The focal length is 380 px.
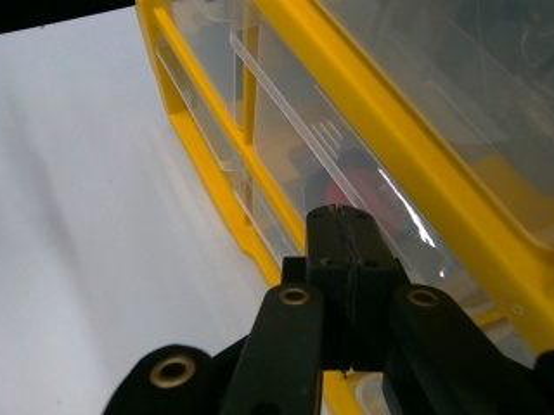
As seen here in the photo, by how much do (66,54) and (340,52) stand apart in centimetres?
37.3

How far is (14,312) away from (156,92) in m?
0.218

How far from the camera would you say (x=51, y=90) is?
356 millimetres

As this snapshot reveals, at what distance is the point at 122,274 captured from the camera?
28.5cm

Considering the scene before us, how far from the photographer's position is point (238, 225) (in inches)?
11.24

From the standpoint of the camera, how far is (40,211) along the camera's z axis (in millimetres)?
303

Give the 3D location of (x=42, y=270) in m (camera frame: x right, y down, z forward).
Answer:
(-0.170, 0.046, 0.282)

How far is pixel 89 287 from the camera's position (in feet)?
0.915

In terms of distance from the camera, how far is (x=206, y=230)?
1.010 ft

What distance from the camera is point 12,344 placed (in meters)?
0.258

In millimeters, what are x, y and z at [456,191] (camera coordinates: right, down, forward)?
(40, -4, 81)

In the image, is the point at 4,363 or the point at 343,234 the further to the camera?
the point at 4,363

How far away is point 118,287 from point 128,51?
24.4cm

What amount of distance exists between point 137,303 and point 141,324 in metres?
0.015

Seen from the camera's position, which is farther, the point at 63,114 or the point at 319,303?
the point at 63,114

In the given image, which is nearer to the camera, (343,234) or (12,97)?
(343,234)

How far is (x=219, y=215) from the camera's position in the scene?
0.314m

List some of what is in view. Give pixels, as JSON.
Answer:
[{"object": "middle-row drawer", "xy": [296, 140]}]
